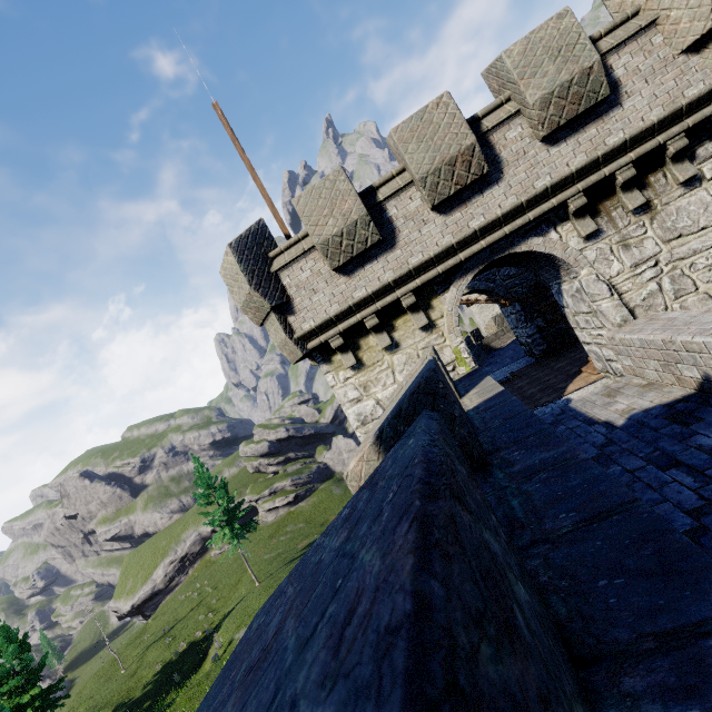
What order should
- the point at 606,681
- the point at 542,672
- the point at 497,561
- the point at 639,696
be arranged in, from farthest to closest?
the point at 606,681, the point at 639,696, the point at 497,561, the point at 542,672

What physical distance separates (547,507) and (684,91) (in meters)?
9.14

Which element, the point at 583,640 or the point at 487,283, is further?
the point at 487,283

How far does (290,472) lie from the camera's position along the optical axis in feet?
219

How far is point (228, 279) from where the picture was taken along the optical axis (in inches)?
361

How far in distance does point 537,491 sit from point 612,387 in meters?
6.85

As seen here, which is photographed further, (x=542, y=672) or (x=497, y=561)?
(x=497, y=561)

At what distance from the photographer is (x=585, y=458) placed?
7.86 ft

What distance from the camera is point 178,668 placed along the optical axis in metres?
32.1

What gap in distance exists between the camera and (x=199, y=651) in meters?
33.4

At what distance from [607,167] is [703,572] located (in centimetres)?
844

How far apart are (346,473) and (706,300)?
8687 mm

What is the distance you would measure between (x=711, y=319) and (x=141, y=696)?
47275 millimetres

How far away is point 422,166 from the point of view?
7.39 meters

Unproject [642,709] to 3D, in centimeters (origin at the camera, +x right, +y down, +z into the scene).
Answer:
(84, 103, 104)

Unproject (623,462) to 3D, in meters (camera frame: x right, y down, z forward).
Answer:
(3.79, 1.51, 5.05)

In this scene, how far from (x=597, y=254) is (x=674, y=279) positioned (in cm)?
158

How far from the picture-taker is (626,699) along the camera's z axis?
3.54 ft

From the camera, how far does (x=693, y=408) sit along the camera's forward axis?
5371mm

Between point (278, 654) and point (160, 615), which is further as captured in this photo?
point (160, 615)

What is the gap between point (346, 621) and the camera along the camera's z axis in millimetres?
560

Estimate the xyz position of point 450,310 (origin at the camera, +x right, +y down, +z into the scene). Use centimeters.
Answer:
(221, -106, 838)

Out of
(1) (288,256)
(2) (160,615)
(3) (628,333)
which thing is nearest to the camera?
(3) (628,333)
